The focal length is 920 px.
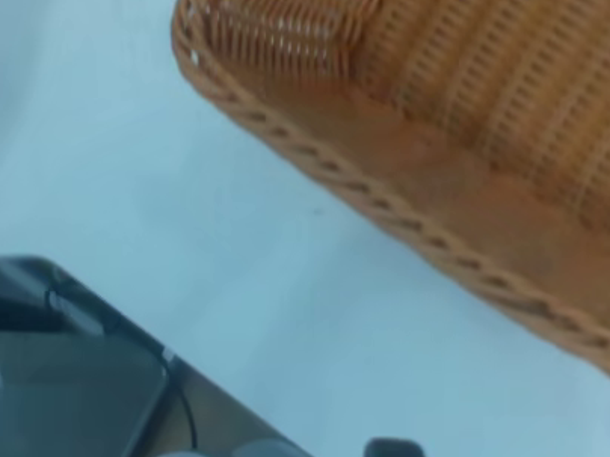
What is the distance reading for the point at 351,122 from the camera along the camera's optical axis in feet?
1.277

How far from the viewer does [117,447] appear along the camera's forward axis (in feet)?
4.484

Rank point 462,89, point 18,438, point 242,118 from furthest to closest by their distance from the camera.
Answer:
point 18,438
point 462,89
point 242,118

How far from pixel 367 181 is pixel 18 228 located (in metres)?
0.256

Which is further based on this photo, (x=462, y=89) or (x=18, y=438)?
(x=18, y=438)

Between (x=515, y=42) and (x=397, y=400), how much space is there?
164 mm

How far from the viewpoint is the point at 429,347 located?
41.2 cm

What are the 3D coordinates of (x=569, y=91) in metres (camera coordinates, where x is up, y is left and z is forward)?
(0.056, -0.109, 0.391)

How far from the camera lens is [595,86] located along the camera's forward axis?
387 mm

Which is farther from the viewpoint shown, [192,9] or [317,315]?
[317,315]

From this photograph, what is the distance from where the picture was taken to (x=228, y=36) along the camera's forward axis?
0.390 m

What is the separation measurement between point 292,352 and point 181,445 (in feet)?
3.311

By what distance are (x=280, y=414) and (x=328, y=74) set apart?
16.2 centimetres

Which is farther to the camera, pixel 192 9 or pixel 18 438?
pixel 18 438

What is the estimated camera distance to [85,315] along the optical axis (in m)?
1.454

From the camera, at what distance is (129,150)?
0.491 meters

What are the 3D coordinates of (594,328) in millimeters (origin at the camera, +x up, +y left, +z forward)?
(-33, -94, 304)

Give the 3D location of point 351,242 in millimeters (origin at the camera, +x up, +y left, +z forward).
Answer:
(-6, -22, 433)

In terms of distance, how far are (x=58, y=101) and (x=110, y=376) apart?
830 mm

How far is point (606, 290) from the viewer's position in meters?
0.336

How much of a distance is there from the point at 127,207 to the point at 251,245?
0.078 metres

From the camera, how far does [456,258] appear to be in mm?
327

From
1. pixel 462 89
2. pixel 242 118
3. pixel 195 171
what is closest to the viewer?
pixel 242 118
